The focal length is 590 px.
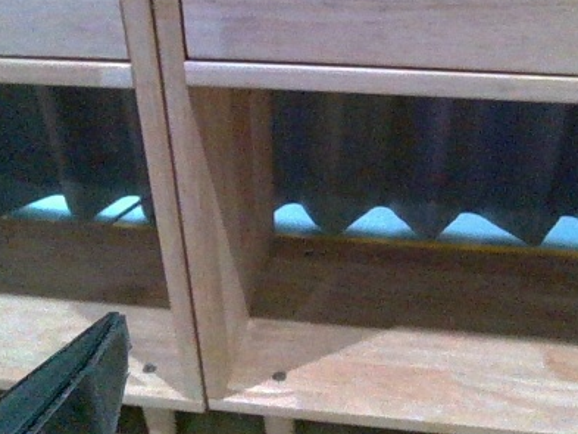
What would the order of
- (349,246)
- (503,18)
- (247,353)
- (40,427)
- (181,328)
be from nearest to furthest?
(40,427)
(503,18)
(181,328)
(247,353)
(349,246)

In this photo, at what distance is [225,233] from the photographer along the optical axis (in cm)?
53.9

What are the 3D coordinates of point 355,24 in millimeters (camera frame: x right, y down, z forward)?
(40, -117, 352)

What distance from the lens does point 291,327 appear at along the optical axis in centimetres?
69.3

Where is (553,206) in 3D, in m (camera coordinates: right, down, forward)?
(0.365, -0.014, 0.789)

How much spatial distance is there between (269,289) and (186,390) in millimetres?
192

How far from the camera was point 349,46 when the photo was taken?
0.361 metres

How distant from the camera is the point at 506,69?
0.353 meters

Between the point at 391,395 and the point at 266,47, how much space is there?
15.40 inches

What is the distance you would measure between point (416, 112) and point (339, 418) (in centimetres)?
40.2

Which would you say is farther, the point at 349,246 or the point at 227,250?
the point at 349,246

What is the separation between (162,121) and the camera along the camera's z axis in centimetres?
40.3

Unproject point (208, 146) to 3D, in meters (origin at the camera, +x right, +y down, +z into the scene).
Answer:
(-0.062, -0.054, 0.451)

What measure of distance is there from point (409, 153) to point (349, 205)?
0.355 feet

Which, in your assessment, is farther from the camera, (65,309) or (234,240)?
(65,309)

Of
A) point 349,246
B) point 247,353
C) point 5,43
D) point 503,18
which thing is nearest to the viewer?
point 503,18

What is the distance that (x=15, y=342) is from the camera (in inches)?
27.04

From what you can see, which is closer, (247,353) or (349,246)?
(247,353)

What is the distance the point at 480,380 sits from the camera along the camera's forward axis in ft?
2.027

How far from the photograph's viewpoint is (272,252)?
815 millimetres

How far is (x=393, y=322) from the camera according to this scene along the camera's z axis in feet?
2.287

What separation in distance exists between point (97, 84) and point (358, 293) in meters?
0.449

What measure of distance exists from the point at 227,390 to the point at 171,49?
37.5 cm
